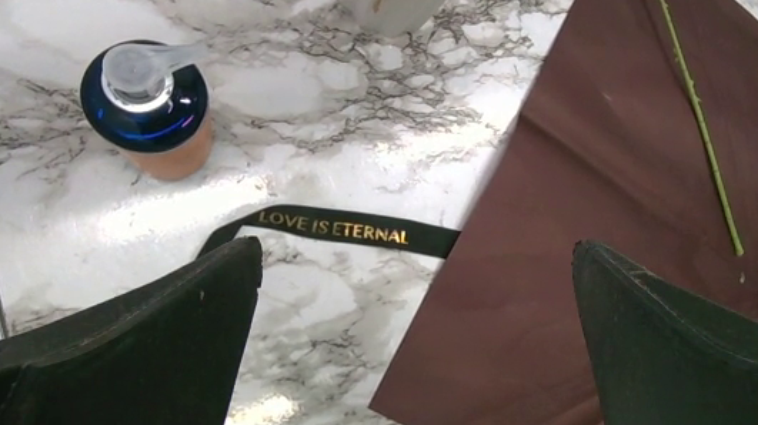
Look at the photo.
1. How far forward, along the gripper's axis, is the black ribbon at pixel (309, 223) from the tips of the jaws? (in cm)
Roughly 16.0cm
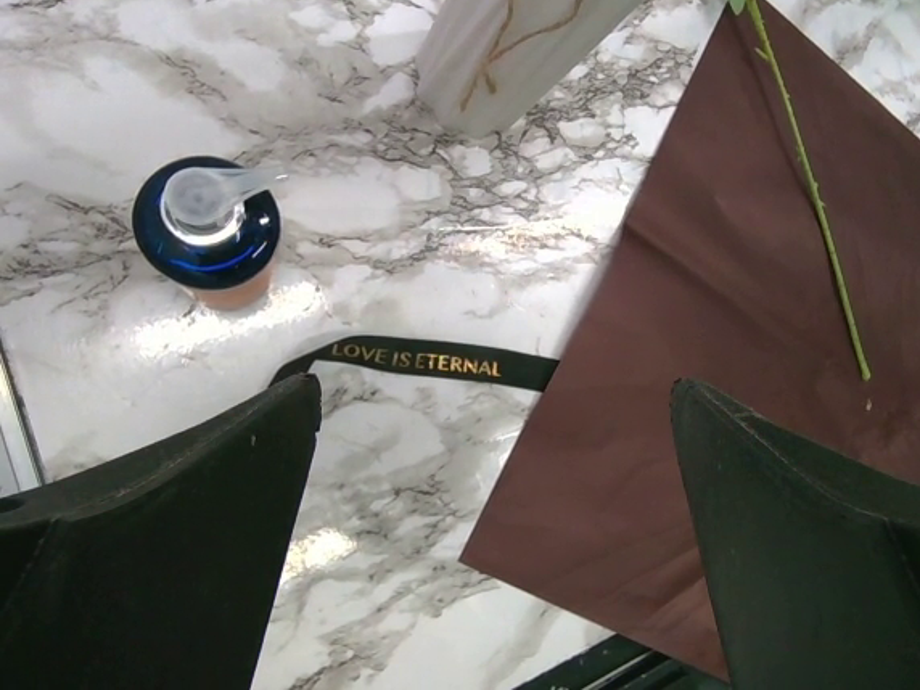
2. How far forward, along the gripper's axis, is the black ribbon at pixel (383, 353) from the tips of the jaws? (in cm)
Roughly 15.9cm
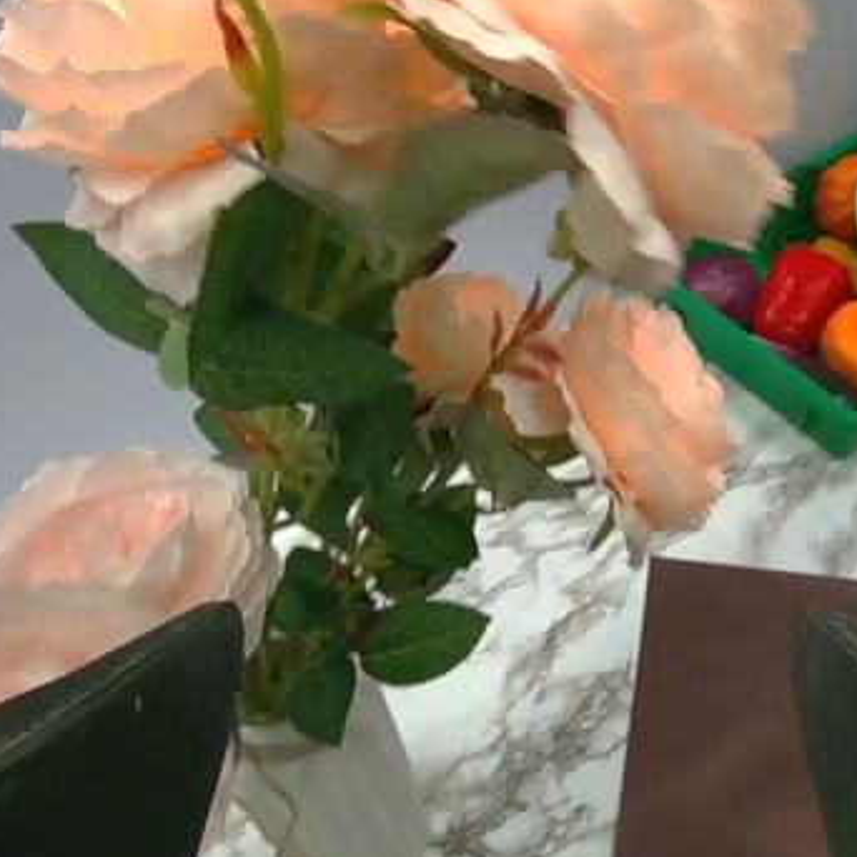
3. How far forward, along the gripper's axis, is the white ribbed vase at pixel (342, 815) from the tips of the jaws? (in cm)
Roughly 10.0cm
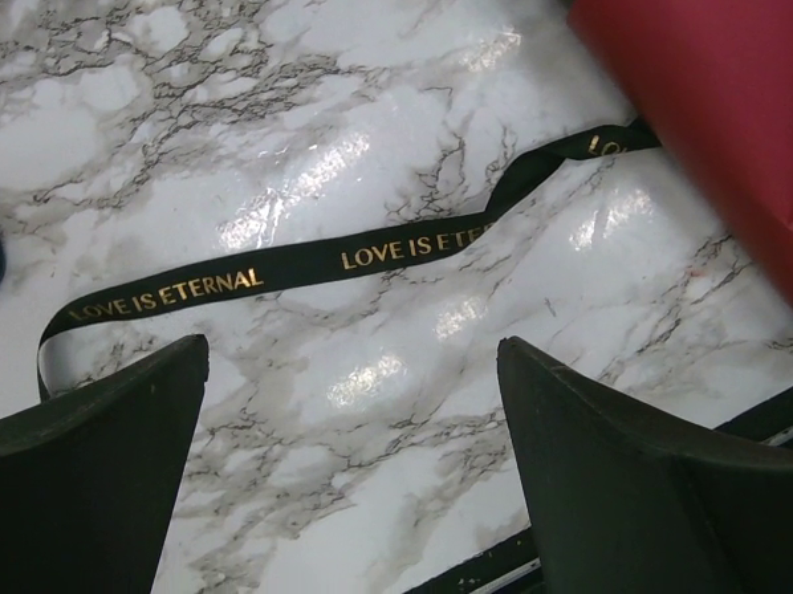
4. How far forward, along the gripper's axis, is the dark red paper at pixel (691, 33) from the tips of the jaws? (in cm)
Roughly 12.9cm
